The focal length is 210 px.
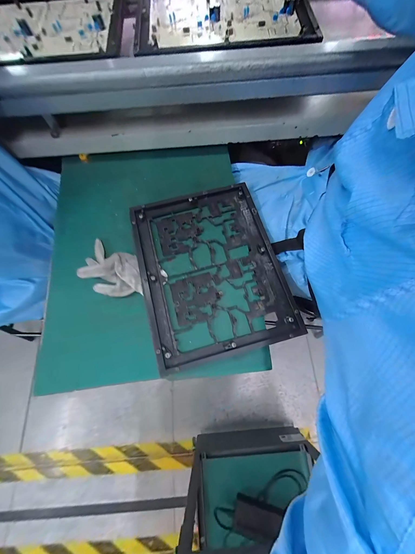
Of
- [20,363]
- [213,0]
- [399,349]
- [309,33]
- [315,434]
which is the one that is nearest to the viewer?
[399,349]

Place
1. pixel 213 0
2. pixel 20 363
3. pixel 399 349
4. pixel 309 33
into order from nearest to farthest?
pixel 399 349 → pixel 309 33 → pixel 213 0 → pixel 20 363

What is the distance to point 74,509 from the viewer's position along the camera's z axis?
790mm

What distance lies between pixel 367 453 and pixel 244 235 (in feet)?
1.170

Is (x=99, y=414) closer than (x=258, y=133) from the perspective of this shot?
No

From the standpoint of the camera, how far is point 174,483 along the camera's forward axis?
805 millimetres

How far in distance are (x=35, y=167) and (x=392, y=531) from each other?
32.24 inches

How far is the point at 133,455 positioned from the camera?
835 mm

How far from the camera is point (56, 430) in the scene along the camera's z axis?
895mm

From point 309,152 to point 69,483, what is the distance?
1.403 meters

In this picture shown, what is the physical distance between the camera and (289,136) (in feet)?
1.645

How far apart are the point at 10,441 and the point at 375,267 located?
4.458 feet

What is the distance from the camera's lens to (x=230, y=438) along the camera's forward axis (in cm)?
76.0

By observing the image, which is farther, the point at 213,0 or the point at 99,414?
the point at 99,414

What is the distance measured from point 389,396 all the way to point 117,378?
0.364m

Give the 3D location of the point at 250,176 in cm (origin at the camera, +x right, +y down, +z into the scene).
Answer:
(10.3, -24.1, 49.9)

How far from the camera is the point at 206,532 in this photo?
61.3cm

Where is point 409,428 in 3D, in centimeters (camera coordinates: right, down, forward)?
(14.0, 10.4, 14.4)

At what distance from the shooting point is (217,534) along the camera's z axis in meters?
0.611

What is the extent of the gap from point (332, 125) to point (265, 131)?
0.526 feet

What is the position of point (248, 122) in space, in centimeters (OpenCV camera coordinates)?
(9.0, -34.1, 46.1)

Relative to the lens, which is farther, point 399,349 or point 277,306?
point 277,306

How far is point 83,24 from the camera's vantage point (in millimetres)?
417
